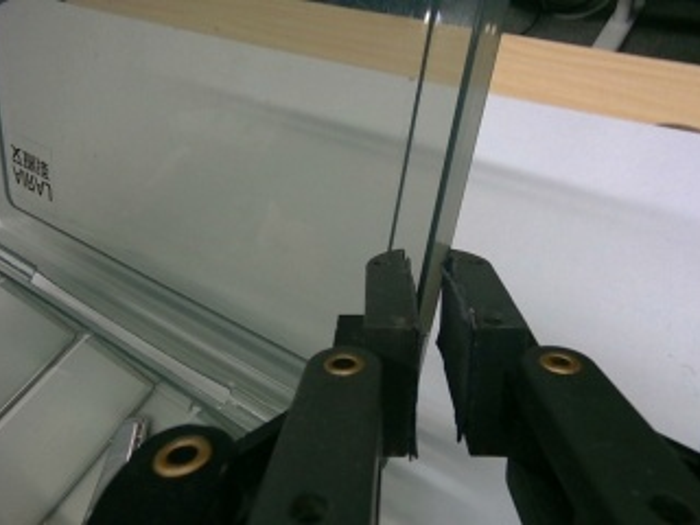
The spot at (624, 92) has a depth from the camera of 10.6 inches.
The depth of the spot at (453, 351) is 3.5 inches.
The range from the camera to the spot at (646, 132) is 8.5 inches.
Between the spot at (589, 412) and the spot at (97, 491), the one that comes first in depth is the spot at (589, 412).
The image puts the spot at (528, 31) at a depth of 55.5 inches.
